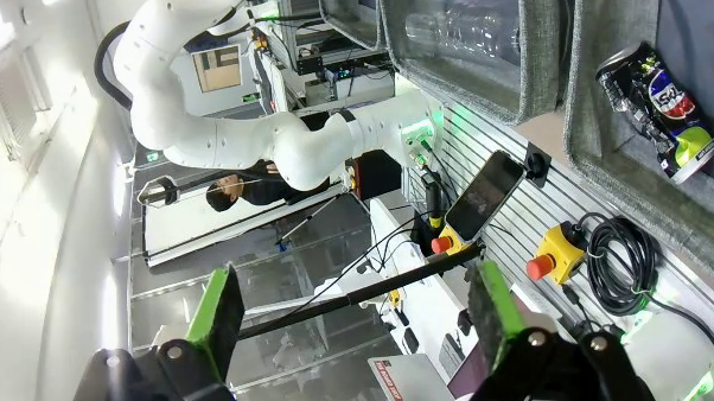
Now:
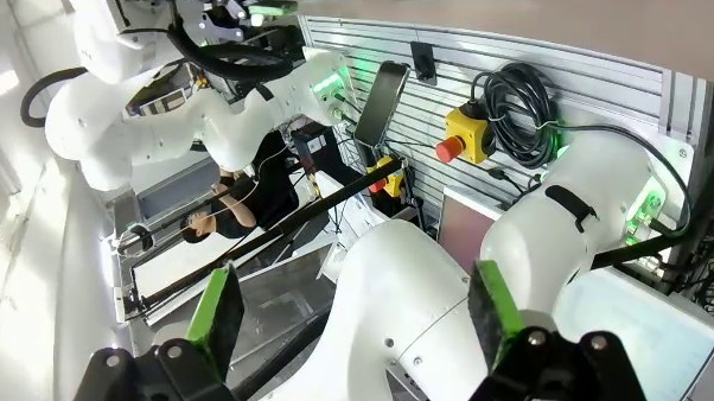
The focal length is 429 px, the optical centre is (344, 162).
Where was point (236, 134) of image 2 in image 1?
[310, 157]
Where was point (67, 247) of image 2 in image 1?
[83, 171]
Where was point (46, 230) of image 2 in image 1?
[67, 152]
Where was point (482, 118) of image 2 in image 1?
[580, 246]
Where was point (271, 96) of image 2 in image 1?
[352, 118]
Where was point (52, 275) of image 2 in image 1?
[65, 201]
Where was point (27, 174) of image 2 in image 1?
[59, 93]
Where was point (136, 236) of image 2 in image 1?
[161, 188]
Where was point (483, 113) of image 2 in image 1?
[583, 241]
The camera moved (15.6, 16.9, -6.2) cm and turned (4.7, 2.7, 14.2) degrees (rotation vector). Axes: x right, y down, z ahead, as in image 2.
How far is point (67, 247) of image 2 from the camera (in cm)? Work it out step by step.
In image 1: (83, 171)
Lens distortion: too large to triangulate
Depth by eye ≈ 323.9 cm
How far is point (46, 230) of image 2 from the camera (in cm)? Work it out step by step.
In image 1: (67, 152)
Lens distortion: too large to triangulate
Depth by eye ≈ 295.5 cm
